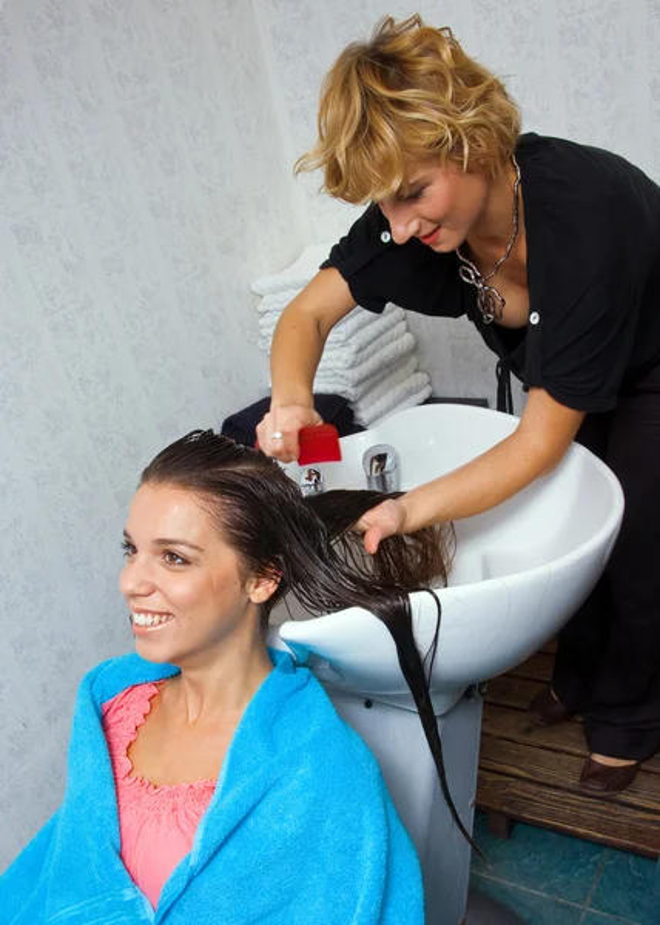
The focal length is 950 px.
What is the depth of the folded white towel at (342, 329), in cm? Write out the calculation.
Endpoints: (258, 324), (406, 317)
Real size ~ 35.7 cm
Size in pixels = sqrt((406 - 258)**2 + (324 - 317)**2) = 148 px
Distance from the camera = focal length * real size / size in pixels = 950 * 35.7 / 148 = 229.2 cm
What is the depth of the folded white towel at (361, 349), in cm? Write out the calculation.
Endpoints: (319, 371), (405, 321)
Real size ~ 23.9 cm
Size in pixels = sqrt((405 - 319)**2 + (371 - 321)**2) = 99 px
Distance from the camera = focal length * real size / size in pixels = 950 * 23.9 / 99 = 229.3 cm
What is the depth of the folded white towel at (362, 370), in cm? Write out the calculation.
Endpoints: (315, 392), (414, 345)
Real size ~ 26.9 cm
Size in pixels = sqrt((414 - 315)**2 + (392 - 345)**2) = 110 px
Distance from the camera = focal length * real size / size in pixels = 950 * 26.9 / 110 = 232.3 cm
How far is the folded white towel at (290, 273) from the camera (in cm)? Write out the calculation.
Endpoints: (254, 294), (334, 243)
Real size ~ 22.8 cm
Size in pixels = sqrt((334 - 254)**2 + (294 - 243)**2) = 95 px
Distance from the camera = focal length * real size / size in pixels = 950 * 22.8 / 95 = 228.0 cm
